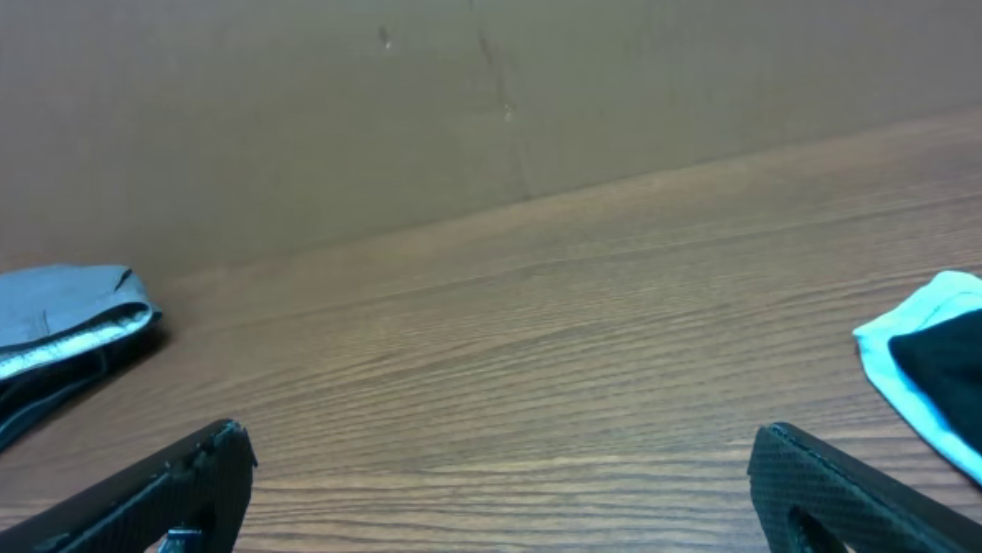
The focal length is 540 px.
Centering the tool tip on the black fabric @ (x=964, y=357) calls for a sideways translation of 236 millimeters to the right.
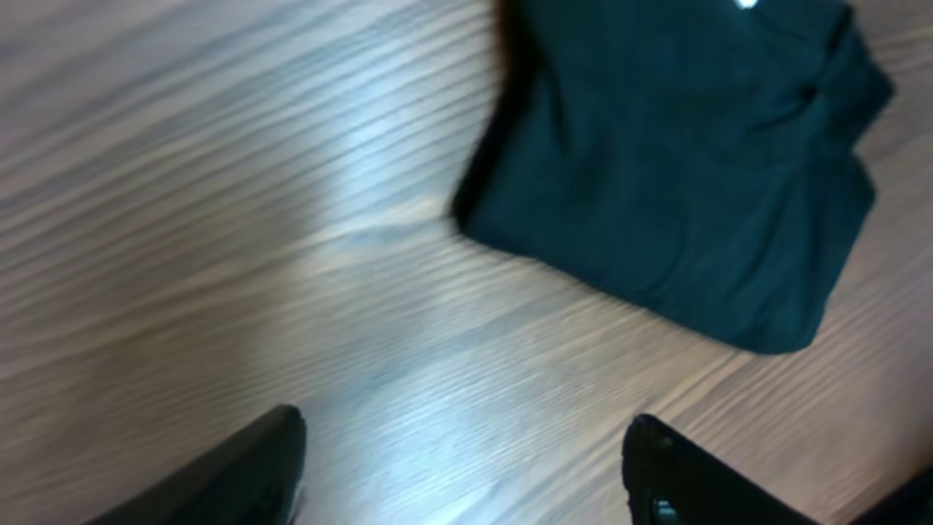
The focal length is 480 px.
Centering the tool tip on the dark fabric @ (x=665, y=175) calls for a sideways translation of 111 millimeters to the right.
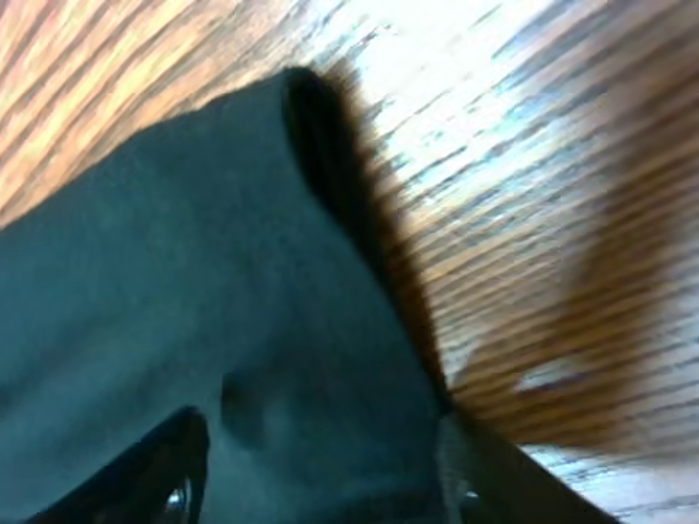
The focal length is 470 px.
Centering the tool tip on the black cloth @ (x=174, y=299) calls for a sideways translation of 36 millimeters to the left.
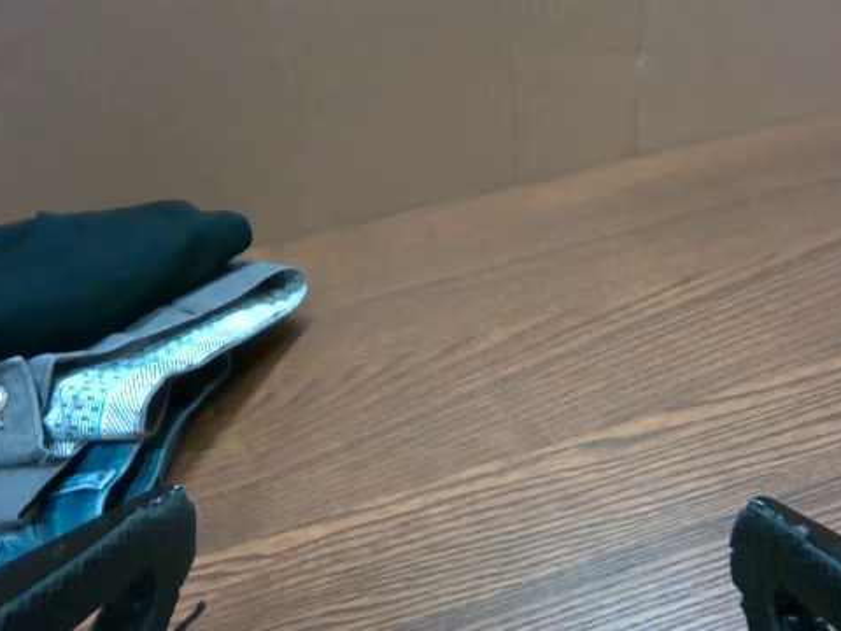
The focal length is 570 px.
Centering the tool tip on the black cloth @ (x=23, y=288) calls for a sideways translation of 238 millimeters to the left.
